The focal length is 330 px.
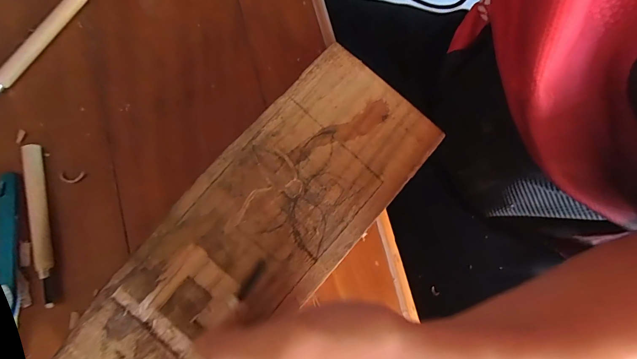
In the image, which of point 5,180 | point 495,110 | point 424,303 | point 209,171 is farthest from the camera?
point 424,303

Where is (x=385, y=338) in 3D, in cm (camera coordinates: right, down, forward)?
(2.8, 6.7, 13.8)

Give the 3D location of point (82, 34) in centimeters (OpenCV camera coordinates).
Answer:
(-20.7, -12.6, 28.7)

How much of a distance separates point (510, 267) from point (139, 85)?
1.336 feet

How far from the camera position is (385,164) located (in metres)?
0.239

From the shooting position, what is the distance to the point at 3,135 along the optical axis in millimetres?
276

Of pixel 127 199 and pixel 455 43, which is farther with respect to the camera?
pixel 455 43

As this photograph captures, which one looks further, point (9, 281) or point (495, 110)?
point (495, 110)

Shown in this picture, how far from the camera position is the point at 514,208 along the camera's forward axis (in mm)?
338

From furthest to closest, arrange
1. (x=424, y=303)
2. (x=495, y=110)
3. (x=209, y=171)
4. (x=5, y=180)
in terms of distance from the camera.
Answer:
(x=424, y=303) > (x=495, y=110) > (x=5, y=180) > (x=209, y=171)

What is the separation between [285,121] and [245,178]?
0.051 m

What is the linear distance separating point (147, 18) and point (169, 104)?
8.5 cm

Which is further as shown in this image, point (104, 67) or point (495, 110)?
point (495, 110)

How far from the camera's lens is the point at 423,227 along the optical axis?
1.253 ft

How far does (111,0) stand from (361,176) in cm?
27.6

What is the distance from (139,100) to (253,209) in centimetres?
15.0

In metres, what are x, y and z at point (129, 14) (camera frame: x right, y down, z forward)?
(-0.170, -0.148, 0.295)

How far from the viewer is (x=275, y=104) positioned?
0.243m

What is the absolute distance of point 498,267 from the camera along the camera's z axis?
35.7 cm

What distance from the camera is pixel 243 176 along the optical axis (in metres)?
0.234

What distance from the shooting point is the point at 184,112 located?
280mm

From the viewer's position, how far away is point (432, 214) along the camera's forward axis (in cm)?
37.8

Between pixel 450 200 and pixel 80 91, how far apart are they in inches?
14.83
